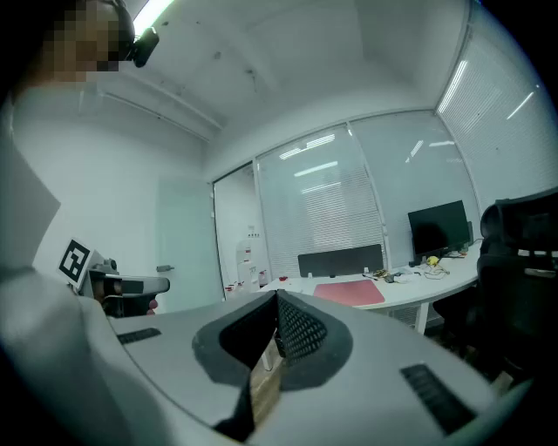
[request] Is the spot at (171, 140) further away from the camera than the pink desk mat near (350, 293)? Reply YES or NO.
[reply] YES
[request] how about the spot at (348, 251), is it farther than 200 centimetres from the camera
Reply YES or NO.
[reply] NO
[request] Estimate how far from the lens the spot at (380, 295) is. [cm]
[reply] 59 centimetres
[request] What distance is the spot at (336, 238) from the camera at? [cm]
[reply] 119 centimetres
[request] which one closer to camera, the spot at (300, 206) or the spot at (268, 144)?
[reply] the spot at (300, 206)
[request] Tell me how far it is between the pink desk mat near (350, 293) and the spot at (336, 238). [cm]
[reply] 55 centimetres
[request] How far apart, point to point, are the spot at (380, 295) and the spot at (171, 140)? [cm]
[reply] 315 centimetres
[request] So how far away from us is the spot at (229, 173) in this picture? [cm]
[reply] 189 centimetres
